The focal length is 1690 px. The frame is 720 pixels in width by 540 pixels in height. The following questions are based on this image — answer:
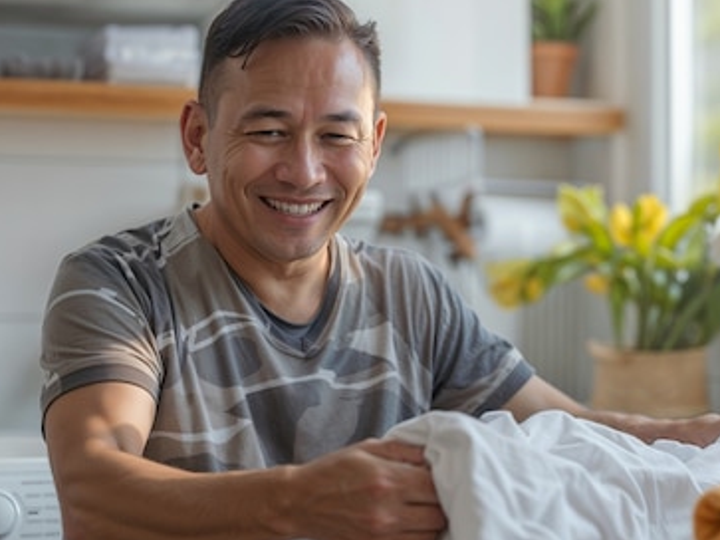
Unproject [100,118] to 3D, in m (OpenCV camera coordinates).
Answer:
(-0.41, -0.24, 2.73)

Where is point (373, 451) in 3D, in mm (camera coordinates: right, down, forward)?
(10, 130, 1207)

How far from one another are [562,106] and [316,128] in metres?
1.21

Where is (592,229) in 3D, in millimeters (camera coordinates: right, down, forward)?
(347, -61, 2508)

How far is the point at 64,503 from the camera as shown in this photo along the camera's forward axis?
4.70 ft

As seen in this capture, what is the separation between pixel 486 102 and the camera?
8.89 ft

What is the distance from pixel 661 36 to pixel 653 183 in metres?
0.25

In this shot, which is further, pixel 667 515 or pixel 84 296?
pixel 84 296

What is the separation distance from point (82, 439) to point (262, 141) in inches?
15.0

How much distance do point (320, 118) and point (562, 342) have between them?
4.44ft

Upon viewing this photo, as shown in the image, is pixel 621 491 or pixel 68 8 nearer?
pixel 621 491

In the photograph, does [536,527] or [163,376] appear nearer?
[536,527]

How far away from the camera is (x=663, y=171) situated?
9.28ft

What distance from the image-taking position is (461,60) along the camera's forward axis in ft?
8.87

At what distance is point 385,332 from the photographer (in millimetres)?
1761

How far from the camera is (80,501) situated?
1.40 m

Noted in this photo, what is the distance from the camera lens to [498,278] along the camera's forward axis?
2622mm

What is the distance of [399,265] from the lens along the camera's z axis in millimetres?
1833

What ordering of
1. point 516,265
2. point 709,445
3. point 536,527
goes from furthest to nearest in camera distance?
1. point 516,265
2. point 709,445
3. point 536,527

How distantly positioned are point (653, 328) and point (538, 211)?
346 millimetres

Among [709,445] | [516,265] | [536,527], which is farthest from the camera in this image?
[516,265]

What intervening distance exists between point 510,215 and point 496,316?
23 cm

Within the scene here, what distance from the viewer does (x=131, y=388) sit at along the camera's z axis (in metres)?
1.50
